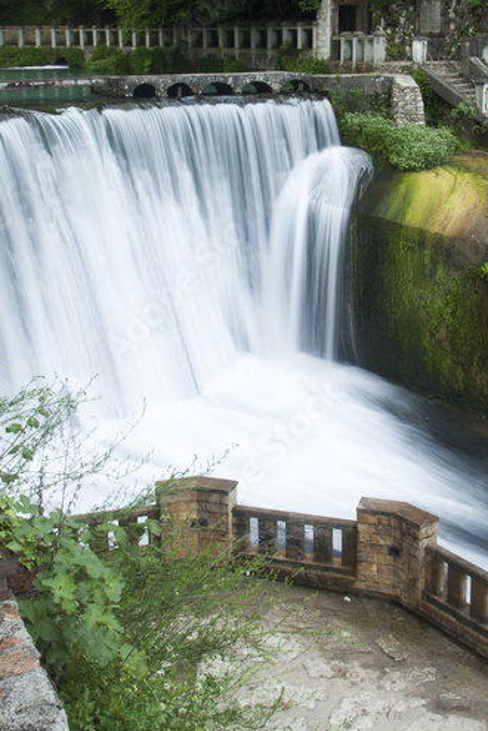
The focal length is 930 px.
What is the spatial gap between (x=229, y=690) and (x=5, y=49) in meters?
29.3

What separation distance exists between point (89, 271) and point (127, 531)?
7768mm

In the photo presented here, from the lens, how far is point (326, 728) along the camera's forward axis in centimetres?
685

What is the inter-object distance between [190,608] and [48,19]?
3259 cm

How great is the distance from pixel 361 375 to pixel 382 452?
115 inches

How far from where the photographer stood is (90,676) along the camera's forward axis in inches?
169

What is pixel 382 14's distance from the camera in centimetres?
2189

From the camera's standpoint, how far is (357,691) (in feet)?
23.9

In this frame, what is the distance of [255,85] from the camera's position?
19.8m

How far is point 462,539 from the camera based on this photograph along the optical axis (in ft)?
33.8

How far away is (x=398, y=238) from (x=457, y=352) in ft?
6.96

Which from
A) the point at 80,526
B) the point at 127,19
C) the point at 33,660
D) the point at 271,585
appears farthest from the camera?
the point at 127,19

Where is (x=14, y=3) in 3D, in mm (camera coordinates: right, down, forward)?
(-8649, -13646, 34636)

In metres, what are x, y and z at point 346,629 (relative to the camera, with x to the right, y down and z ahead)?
(0.89, 2.23, 8.08)

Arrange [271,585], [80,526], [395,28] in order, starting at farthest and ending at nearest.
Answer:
[395,28] → [271,585] → [80,526]

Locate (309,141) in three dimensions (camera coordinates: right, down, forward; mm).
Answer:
(1213, -4135, 16743)

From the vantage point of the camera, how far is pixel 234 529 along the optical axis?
8.60 metres

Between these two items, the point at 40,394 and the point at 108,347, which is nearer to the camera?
the point at 40,394

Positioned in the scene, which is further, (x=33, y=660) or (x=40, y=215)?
(x=40, y=215)

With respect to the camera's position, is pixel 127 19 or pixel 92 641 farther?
pixel 127 19

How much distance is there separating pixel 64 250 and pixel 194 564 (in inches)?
337

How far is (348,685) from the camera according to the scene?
7338mm

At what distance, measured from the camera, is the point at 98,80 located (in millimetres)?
18405
